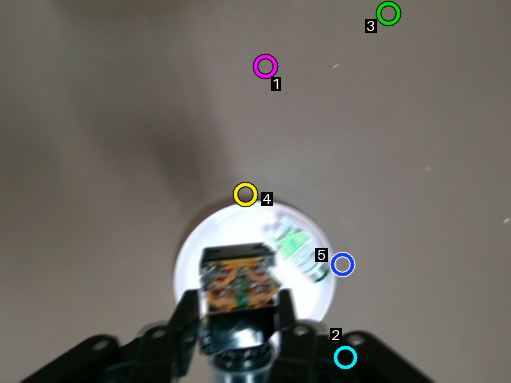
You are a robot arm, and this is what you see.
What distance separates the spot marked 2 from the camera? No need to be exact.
The spot marked 2 sits about 4 inches away.
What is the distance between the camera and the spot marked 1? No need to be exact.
It's 14 inches away.
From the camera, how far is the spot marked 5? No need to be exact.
15 inches, roughly.
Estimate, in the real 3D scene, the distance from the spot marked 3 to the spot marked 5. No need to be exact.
Close to 12 inches.
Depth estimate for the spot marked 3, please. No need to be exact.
It's 14 inches away.
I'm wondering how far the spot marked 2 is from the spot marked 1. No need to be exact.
Around 12 inches, point to point.
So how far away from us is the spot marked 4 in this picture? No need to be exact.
Looks like 14 inches.
